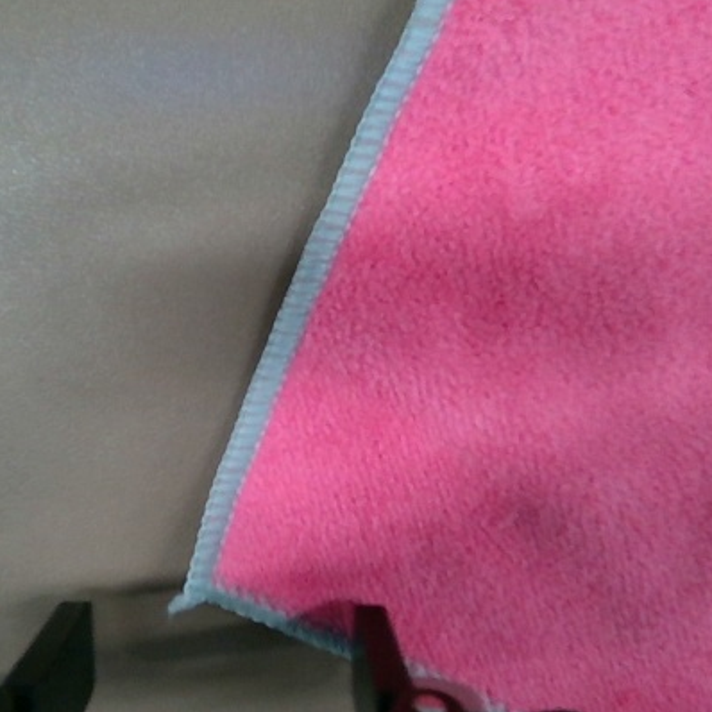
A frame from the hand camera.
Q: how much sideways and how much vertical for the gripper to target the towel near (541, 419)
1) right by 68 millimetres, down by 54 millimetres
2) left by 68 millimetres, down by 54 millimetres
3) right by 68 millimetres, up by 54 millimetres
4) left by 68 millimetres, up by 54 millimetres
A: 3
